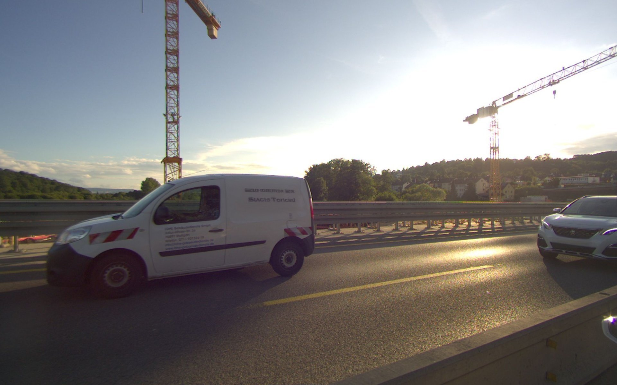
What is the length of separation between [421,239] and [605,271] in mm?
4462

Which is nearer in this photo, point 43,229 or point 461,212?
point 43,229

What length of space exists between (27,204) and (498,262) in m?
10.7

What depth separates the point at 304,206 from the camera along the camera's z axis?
19.5ft

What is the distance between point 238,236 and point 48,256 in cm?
471

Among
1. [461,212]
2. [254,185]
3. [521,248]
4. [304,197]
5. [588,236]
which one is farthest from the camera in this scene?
[461,212]

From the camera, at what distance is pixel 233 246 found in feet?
17.1

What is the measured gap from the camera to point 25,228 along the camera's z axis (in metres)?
7.09

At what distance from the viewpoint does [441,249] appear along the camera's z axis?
27.6 feet

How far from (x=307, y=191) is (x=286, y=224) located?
76 centimetres

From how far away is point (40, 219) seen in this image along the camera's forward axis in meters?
7.23

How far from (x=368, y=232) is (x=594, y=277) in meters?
6.48

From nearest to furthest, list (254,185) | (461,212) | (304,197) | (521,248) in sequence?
(254,185)
(304,197)
(521,248)
(461,212)

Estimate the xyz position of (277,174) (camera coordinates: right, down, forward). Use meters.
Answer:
(-0.69, -0.41, 6.51)

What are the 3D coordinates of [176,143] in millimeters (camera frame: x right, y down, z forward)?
(-19628, -7185, 46395)

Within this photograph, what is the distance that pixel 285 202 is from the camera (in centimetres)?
575

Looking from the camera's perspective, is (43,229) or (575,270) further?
(43,229)

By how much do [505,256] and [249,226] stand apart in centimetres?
636

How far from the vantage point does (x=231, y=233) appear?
5.21 meters

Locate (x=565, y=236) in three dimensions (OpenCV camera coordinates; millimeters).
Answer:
(6443, 1026, 7997)

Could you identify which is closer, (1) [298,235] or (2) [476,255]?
(1) [298,235]

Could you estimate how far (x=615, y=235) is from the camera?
7.15 meters

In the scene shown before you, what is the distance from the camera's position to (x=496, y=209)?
1666 centimetres
